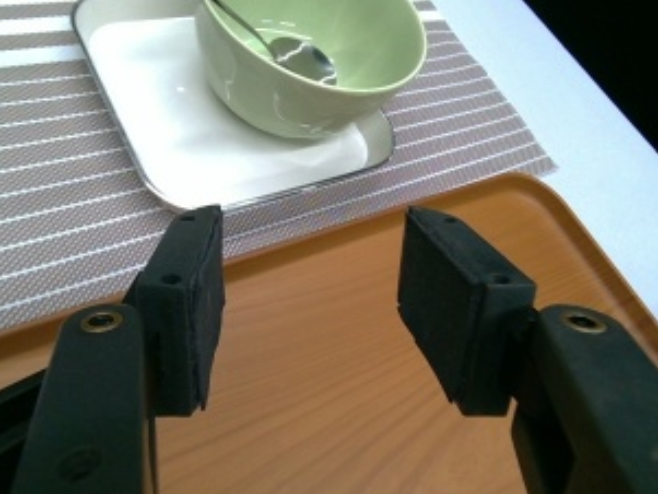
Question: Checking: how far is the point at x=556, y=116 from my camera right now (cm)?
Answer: 39.7 centimeters

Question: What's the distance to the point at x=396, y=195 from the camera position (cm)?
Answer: 28.3 centimeters

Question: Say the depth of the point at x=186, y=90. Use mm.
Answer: 255 millimeters

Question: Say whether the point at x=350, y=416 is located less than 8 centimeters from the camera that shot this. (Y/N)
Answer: N

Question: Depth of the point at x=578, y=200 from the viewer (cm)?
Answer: 35.3 centimeters

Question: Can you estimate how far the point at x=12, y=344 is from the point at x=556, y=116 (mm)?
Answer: 403 millimeters

